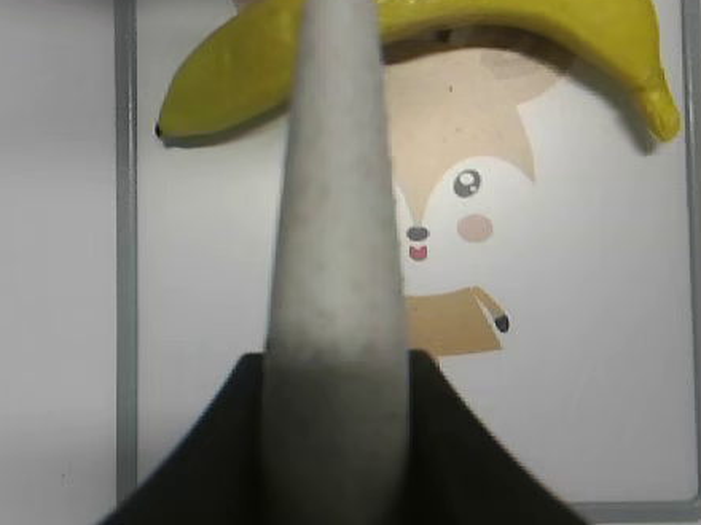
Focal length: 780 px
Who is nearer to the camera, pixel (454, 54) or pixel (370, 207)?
pixel (370, 207)

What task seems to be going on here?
The gripper seems to be positioned to pick up or put down a banana on the white surface with the grey border.

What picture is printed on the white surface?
A cartoon animal with a tan and white face, a pink cheek and a small dark nose is printed on it.

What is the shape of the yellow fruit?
It is long and curved, with narrow ends.

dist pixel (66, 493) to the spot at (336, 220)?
~241 mm

